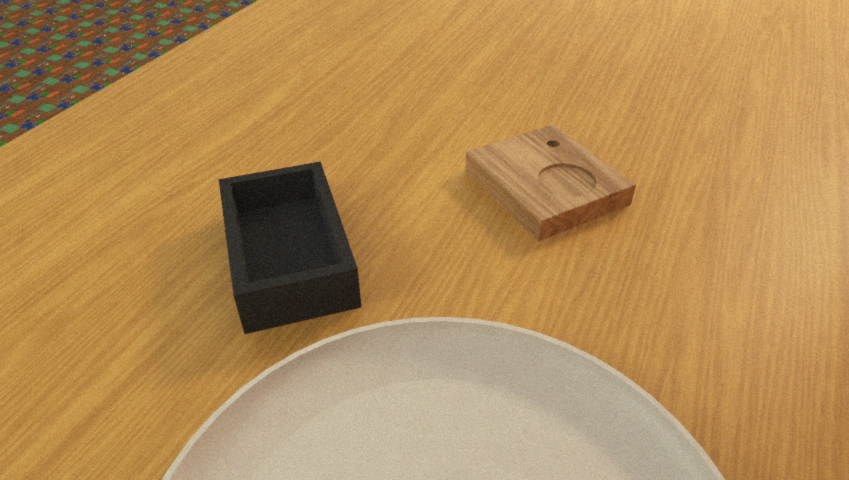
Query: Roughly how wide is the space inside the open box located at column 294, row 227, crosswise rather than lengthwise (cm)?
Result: 6
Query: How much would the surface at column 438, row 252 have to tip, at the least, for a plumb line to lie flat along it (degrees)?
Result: 90
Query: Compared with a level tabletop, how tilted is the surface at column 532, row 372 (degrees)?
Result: 25
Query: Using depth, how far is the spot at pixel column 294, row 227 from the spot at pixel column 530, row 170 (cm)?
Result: 18
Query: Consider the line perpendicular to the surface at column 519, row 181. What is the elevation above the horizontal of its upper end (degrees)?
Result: 90
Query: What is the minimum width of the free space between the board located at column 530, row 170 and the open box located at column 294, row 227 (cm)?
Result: 11
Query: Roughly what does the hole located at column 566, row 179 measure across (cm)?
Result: 4
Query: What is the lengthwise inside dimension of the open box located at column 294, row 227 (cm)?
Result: 10
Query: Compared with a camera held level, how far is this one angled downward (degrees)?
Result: 41
